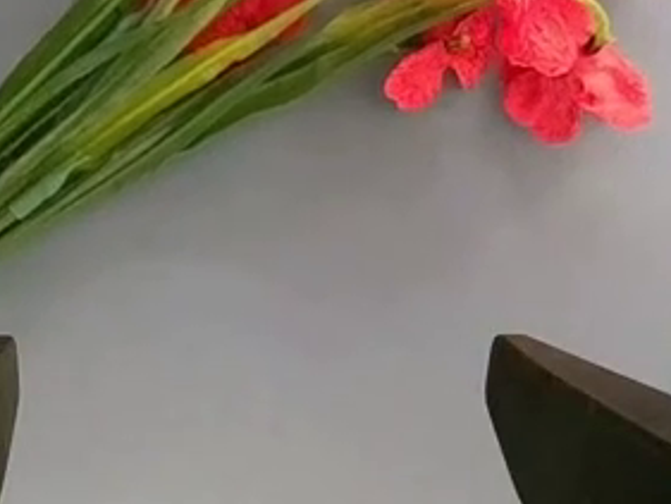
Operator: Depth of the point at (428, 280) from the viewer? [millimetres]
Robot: 179 millimetres
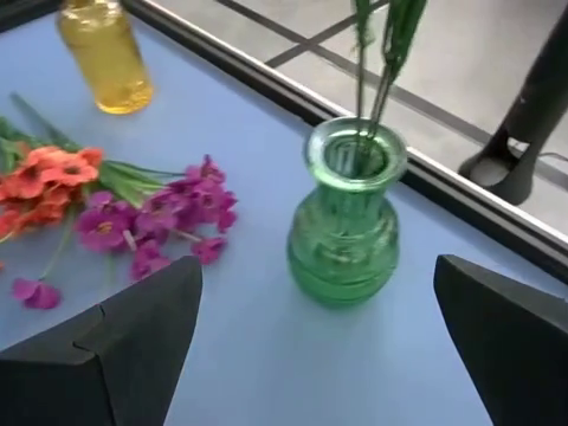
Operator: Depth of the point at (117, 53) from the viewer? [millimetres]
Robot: 368 millimetres
